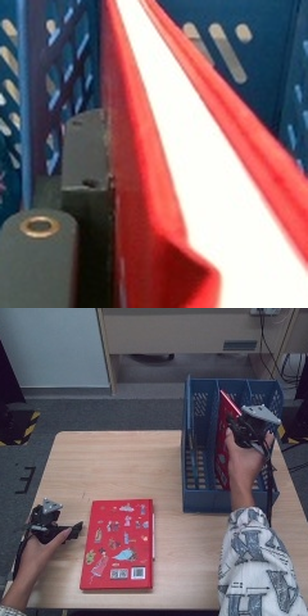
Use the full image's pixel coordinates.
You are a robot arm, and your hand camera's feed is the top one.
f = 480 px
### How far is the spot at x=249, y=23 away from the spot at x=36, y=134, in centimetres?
About 11.2 cm

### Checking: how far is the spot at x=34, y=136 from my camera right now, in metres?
About 0.122 m

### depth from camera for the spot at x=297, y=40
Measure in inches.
About 7.4 in

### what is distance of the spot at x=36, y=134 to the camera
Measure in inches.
About 4.9 in

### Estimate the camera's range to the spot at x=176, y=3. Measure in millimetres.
About 197 mm

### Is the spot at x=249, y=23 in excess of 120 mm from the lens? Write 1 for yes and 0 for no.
1

